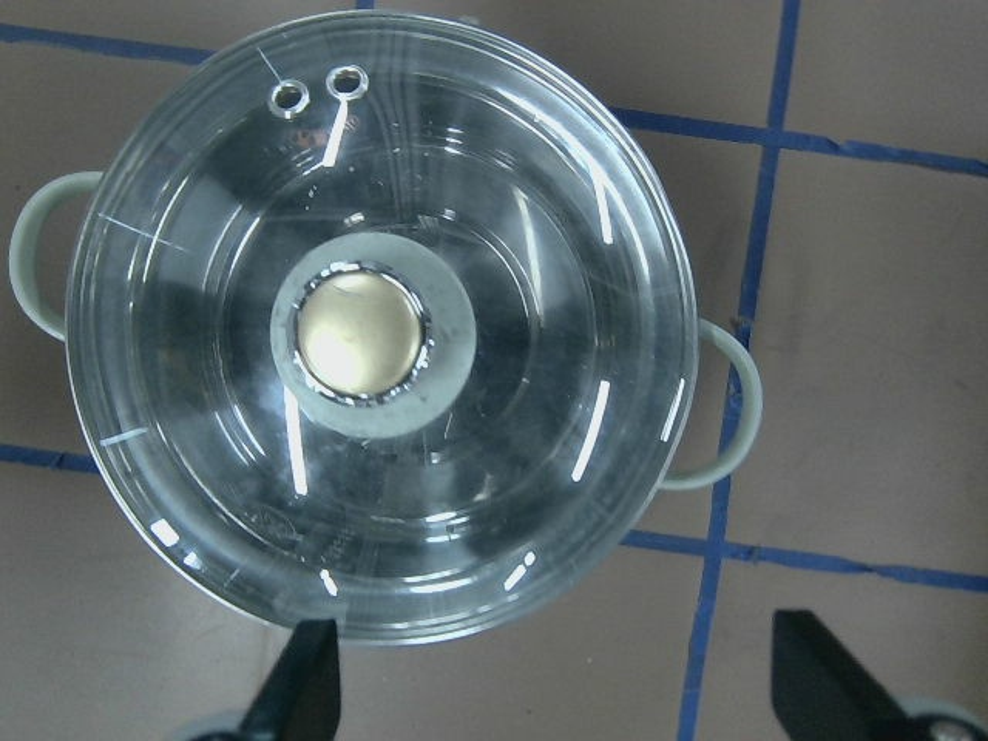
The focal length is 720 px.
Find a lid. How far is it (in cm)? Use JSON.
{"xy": [382, 315], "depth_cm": 21.8}
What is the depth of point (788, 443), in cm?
41.5
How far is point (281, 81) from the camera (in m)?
0.280
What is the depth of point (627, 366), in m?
0.308
